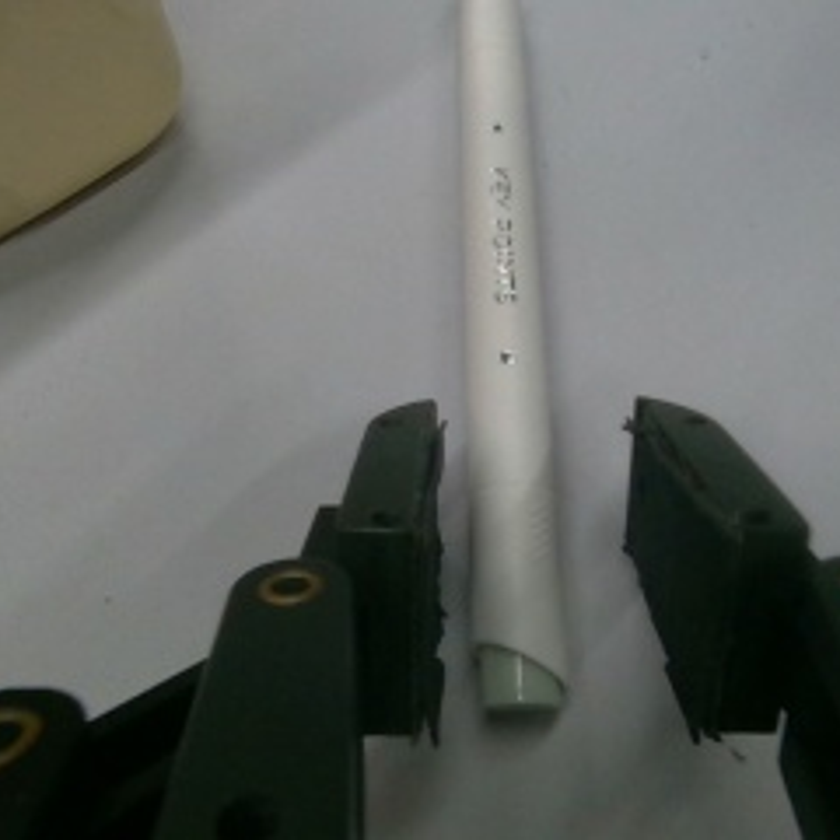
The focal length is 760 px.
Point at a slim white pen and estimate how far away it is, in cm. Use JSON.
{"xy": [512, 551], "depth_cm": 10.6}
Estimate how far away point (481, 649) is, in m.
0.101
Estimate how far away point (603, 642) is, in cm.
10.6
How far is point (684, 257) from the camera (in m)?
0.135
